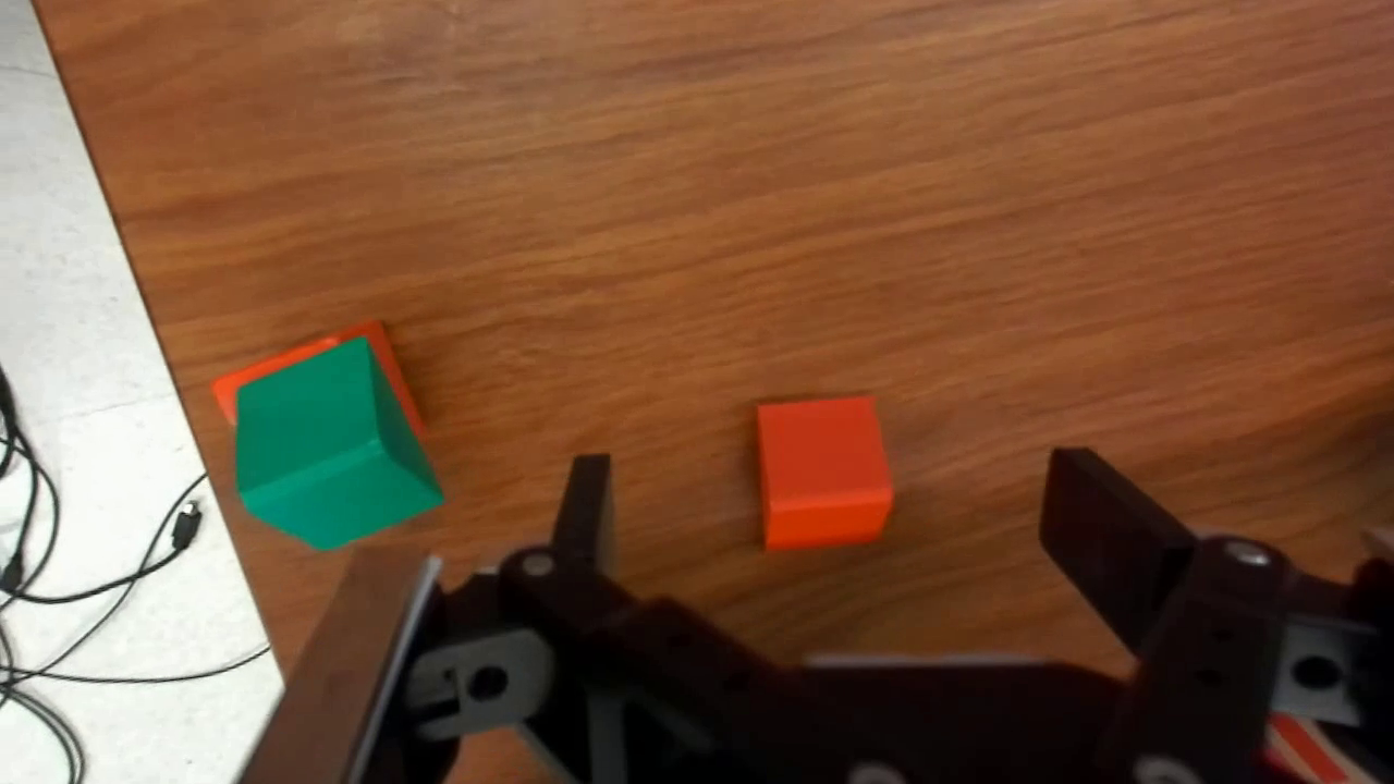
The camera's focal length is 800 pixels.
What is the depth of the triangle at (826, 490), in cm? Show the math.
Actual size: about 3.8 cm
Edges: (819, 400), (831, 545)
Apparent size = sqrt((831 - 819)^2 + (545 - 400)^2) = 145 px
Distance from the camera = focal length * actual size / apparent size = 800 * 3.8 / 145 = 21.0 cm
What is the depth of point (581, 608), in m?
0.103
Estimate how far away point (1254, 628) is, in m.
0.090
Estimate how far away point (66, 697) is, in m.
0.932
